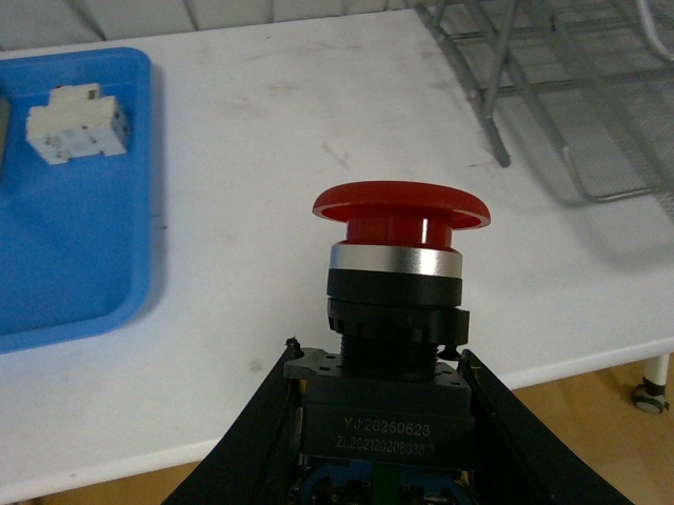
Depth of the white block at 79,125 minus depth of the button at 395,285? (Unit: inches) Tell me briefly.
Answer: The white block at 79,125 is 12.4 inches farther back.
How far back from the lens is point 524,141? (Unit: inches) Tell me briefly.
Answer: Around 17.0 inches.
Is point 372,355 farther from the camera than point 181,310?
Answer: nope
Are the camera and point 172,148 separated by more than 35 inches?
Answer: nope
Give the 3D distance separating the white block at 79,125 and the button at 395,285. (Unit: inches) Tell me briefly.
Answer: About 16.8 inches, straight-line.
